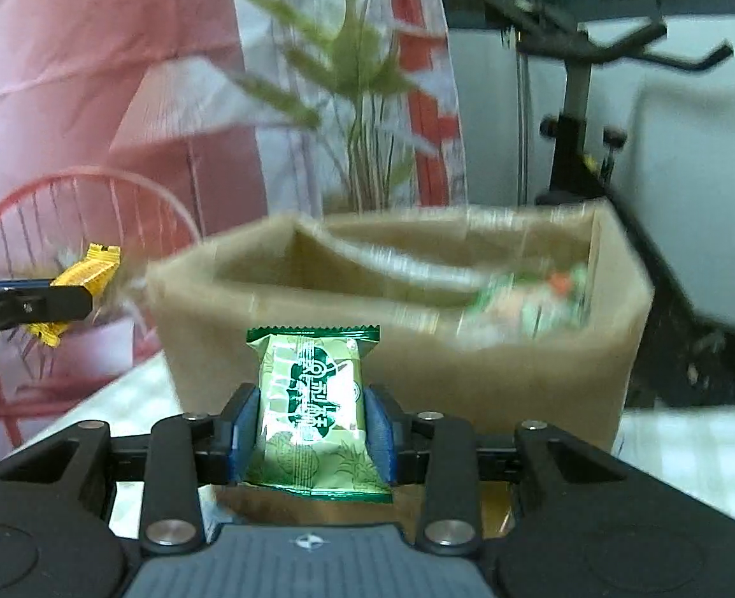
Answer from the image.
[INFO] foreground pick, pixel (289,459) vs pixel (136,345): pixel (289,459)
[INFO] pixel (384,407) vs pixel (348,54) nearer camera: pixel (384,407)
[INFO] distance camera to pixel (90,180): 587 millimetres
[INFO] spatial distance pixel (289,459) to pixel (454,233): 304 millimetres
[INFO] estimated depth of pixel (318,14): 662 millimetres
[INFO] viewer distance to pixel (454,233): 392 millimetres
